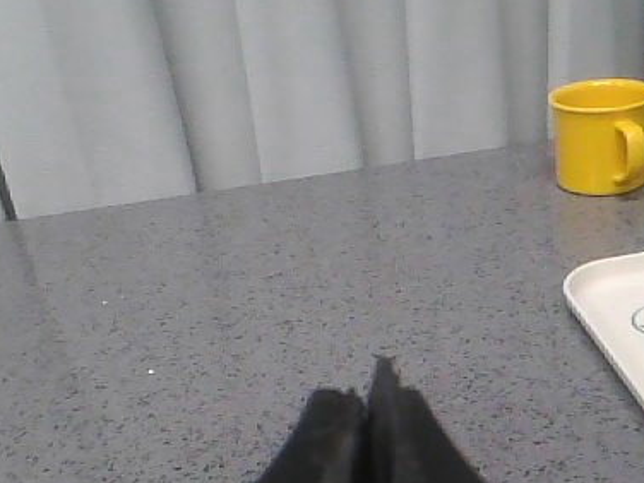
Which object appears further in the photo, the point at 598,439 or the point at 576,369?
the point at 576,369

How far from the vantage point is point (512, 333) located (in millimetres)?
461

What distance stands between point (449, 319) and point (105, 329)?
0.216 meters

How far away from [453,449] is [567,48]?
0.672 m

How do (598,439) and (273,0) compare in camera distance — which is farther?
(273,0)

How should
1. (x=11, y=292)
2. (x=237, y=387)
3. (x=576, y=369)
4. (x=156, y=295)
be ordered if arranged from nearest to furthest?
(x=576, y=369)
(x=237, y=387)
(x=156, y=295)
(x=11, y=292)

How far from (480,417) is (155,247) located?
0.329 m

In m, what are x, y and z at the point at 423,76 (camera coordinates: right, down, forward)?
(0.087, -0.142, 0.719)

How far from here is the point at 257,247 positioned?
61.8 centimetres

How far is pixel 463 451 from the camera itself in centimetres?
37.5

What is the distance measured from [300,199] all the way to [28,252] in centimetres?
21.6

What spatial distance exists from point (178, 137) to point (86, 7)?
0.124m

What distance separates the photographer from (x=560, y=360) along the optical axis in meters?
0.430

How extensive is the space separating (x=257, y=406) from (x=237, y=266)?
0.176m

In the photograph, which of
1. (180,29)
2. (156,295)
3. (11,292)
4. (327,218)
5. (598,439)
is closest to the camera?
(598,439)

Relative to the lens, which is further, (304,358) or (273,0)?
(273,0)

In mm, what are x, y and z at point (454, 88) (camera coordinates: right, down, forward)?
(115, -133, 726)

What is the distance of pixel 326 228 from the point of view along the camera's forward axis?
0.634 metres

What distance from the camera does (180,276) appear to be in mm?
590

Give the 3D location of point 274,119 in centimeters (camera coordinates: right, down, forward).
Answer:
(-4.0, -10.4, 72.2)

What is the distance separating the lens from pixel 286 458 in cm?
9.8

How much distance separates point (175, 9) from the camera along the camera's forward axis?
69.4 centimetres

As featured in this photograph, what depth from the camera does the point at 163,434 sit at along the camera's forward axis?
1.386 ft
